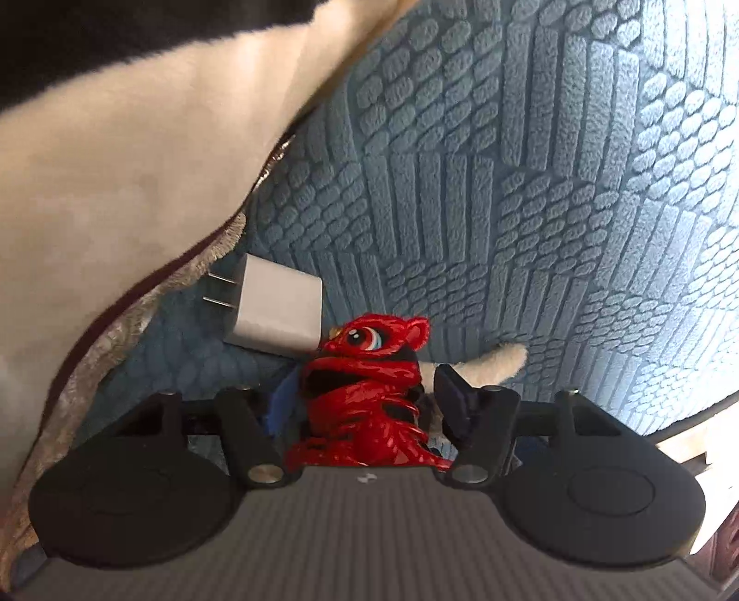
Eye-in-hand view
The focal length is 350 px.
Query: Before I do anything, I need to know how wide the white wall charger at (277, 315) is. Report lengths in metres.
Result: Approx. 0.058 m
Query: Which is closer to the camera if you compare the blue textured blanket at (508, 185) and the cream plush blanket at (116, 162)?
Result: The cream plush blanket
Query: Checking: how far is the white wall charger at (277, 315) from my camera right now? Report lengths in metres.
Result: Approx. 0.159 m
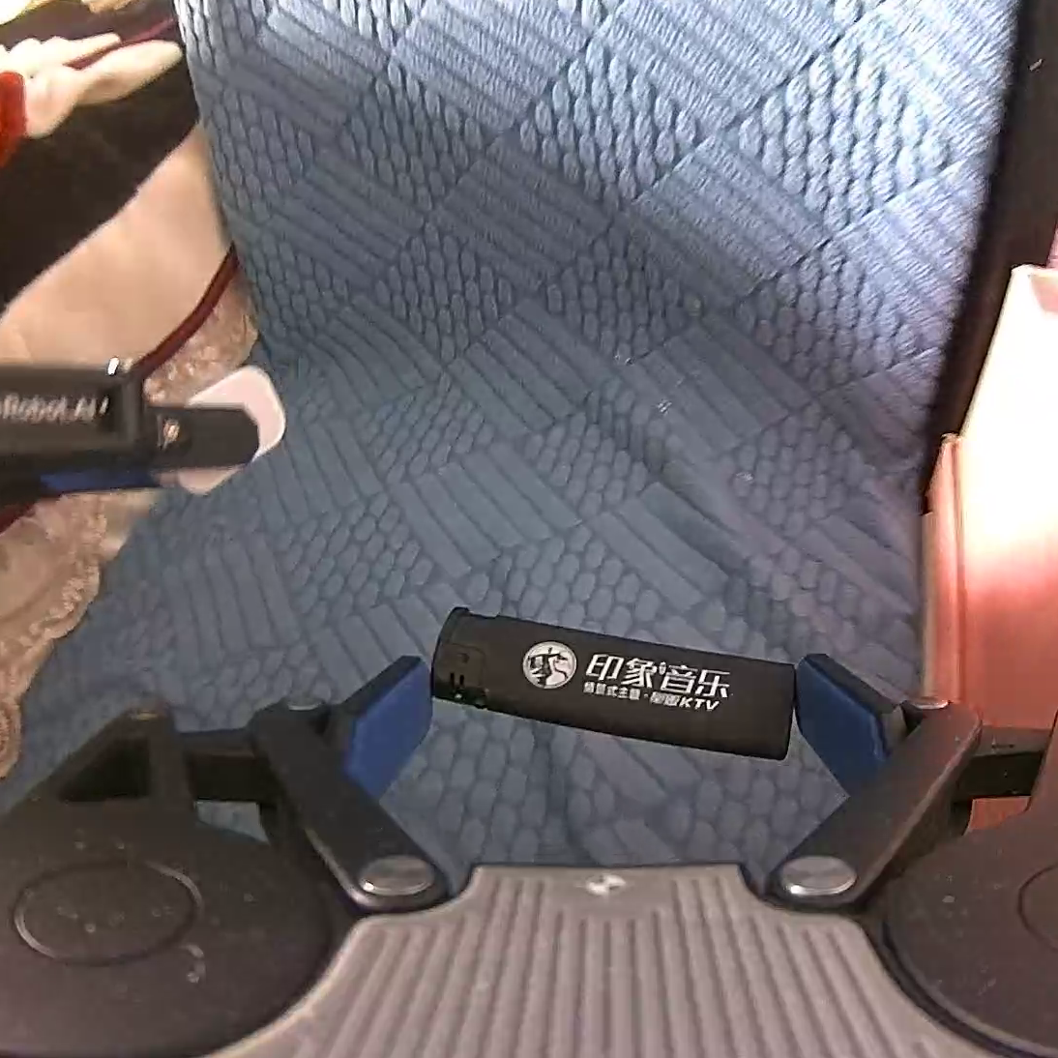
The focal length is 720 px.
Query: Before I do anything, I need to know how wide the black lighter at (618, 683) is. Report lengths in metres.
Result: Approx. 0.018 m
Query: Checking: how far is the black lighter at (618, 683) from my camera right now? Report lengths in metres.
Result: Approx. 0.128 m
